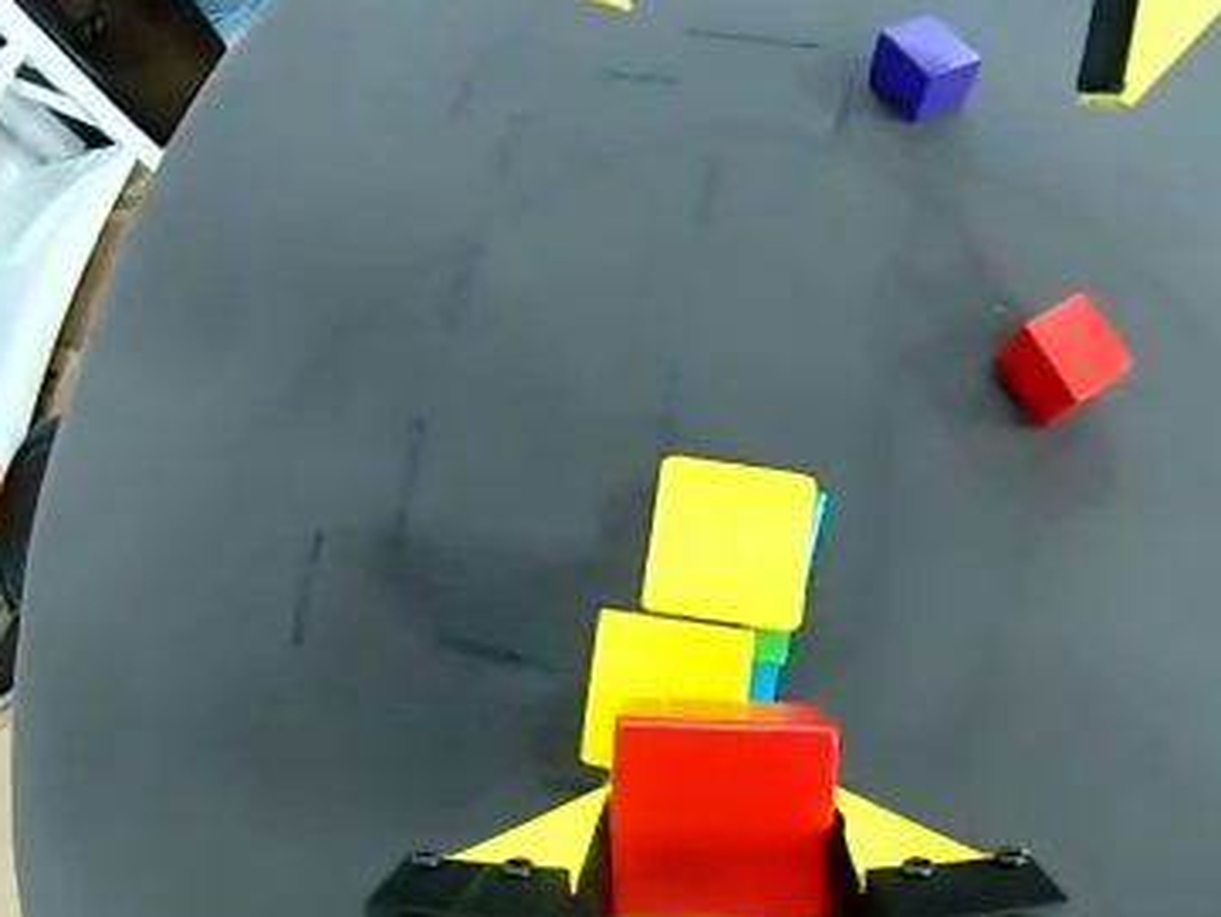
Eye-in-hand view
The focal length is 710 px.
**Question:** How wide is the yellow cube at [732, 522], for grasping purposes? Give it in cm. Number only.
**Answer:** 3.1

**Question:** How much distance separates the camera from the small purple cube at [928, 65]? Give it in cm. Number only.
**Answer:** 22.2

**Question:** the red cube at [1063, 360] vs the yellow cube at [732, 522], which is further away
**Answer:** red cube

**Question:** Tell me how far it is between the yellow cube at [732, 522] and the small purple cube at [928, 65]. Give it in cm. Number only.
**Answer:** 21.0

